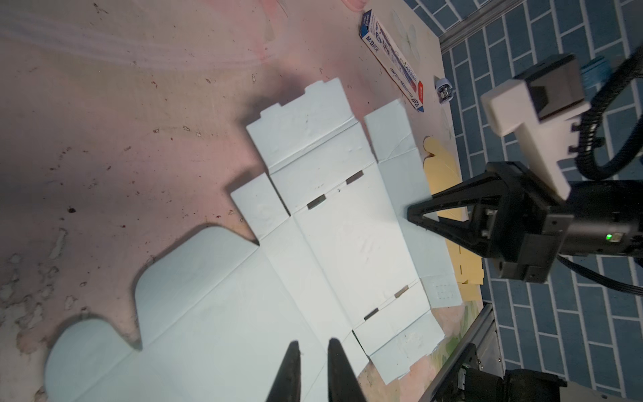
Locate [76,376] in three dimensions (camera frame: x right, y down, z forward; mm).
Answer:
(-135, 83, 127)

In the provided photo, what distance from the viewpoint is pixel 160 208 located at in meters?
0.163

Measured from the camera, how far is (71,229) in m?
0.133

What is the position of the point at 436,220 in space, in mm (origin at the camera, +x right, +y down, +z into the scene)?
(129, 1, 234)

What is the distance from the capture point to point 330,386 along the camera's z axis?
0.074m

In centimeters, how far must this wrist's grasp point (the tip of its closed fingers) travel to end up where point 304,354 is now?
14.9

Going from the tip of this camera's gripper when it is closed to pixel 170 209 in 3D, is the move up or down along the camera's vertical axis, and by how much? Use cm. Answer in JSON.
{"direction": "up", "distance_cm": 5.8}

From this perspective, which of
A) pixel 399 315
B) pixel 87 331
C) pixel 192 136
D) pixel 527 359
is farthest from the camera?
pixel 527 359

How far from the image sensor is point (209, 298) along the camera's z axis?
0.176 meters

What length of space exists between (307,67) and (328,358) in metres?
0.297

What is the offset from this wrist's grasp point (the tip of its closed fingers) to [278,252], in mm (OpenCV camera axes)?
(-32, -21, 119)

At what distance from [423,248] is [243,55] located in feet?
0.876

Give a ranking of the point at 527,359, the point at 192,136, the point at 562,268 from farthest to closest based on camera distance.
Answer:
the point at 527,359 > the point at 562,268 > the point at 192,136

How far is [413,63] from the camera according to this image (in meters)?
0.496

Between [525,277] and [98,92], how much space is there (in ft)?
1.111

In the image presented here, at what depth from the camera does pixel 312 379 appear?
0.741 ft

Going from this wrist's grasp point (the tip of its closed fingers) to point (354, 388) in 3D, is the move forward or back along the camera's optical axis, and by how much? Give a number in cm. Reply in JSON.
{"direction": "back", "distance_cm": 2.6}

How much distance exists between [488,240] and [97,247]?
30.1cm

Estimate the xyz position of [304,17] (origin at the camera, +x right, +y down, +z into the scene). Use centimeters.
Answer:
(-1.1, -23.9, 28.5)

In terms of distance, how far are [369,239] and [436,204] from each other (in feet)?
0.239

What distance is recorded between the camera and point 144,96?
0.541ft

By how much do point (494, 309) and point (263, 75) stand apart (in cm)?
81.8

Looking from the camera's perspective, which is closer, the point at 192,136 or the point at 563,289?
the point at 192,136

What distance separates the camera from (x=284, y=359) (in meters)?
0.080

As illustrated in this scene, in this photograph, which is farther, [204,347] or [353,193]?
[353,193]

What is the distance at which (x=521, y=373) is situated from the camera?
37.7 cm

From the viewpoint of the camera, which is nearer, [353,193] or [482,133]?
[353,193]
